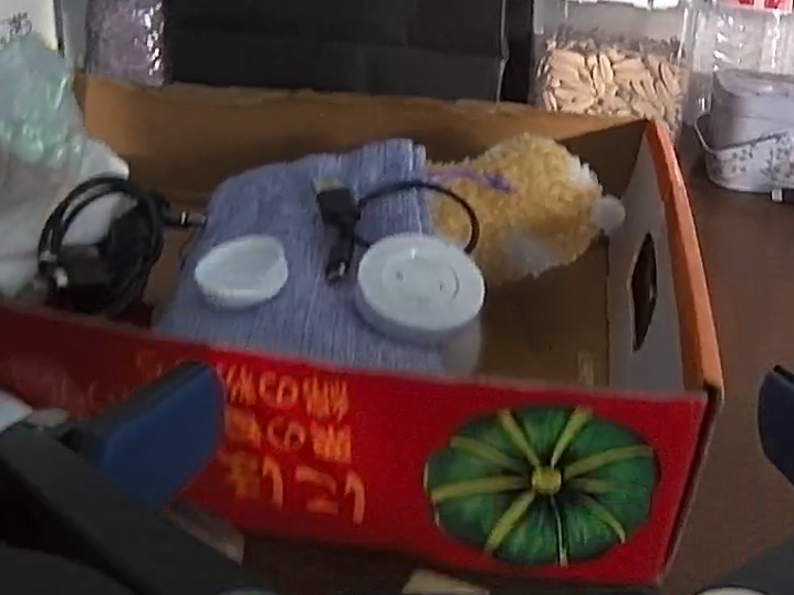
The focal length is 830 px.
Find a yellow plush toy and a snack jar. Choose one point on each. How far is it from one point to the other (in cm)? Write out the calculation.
Yellow plush toy: at (536, 208), depth: about 31.8 cm
Snack jar: at (609, 62), depth: about 51.8 cm
Gap in the image plane: about 10.2 cm
Depth gap = 51.8 - 31.8 = 20.0 cm
Distance = sqrt(gap in the image plane^2 + depth gap^2) = sqrt(10.2^2 + 20.0^2) = 22.5 cm
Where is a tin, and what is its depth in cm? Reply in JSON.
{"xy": [792, 129], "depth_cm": 49.2}
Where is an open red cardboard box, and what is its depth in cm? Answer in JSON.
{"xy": [383, 471], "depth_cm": 20.2}
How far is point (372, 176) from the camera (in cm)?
32.1
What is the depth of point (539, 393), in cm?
18.7
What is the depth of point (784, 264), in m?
0.413
